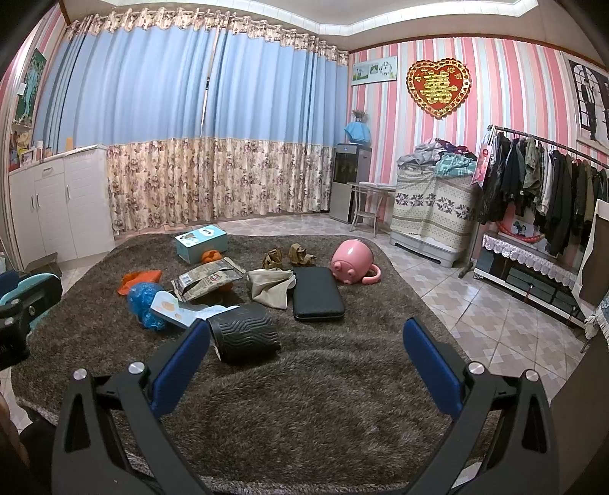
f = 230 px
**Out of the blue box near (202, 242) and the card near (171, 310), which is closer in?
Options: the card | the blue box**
the card

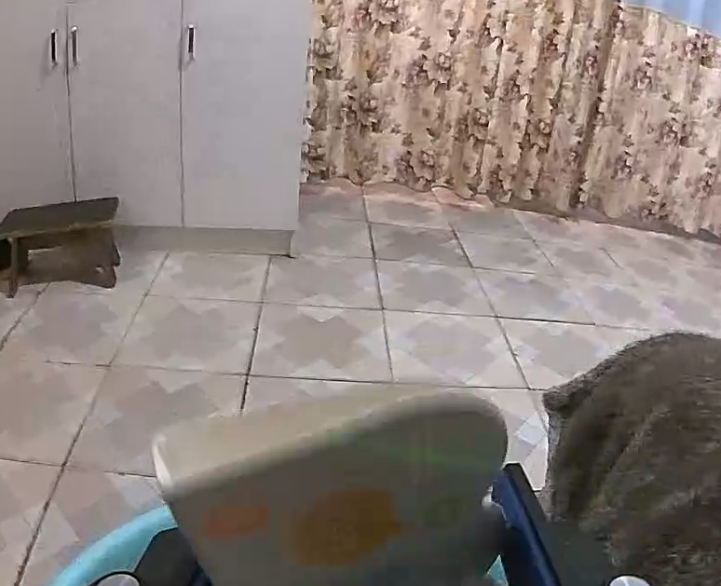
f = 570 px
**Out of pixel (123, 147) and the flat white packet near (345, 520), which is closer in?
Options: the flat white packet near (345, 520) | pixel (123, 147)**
the flat white packet near (345, 520)

